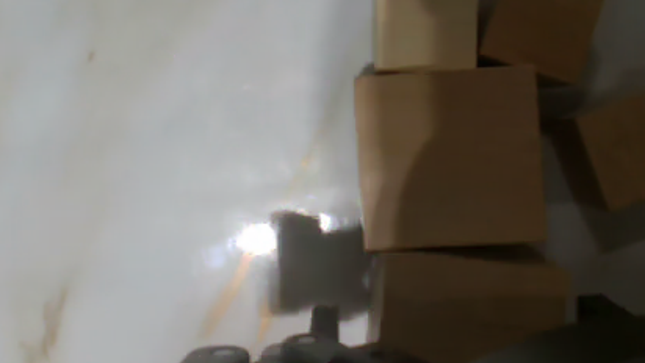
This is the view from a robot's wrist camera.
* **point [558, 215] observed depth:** 258 millimeters
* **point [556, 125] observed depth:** 237 millimeters
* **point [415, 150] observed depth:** 202 millimeters
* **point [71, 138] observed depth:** 259 millimeters
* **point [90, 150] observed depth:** 260 millimeters
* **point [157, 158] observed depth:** 260 millimeters
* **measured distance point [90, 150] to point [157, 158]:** 25 millimeters
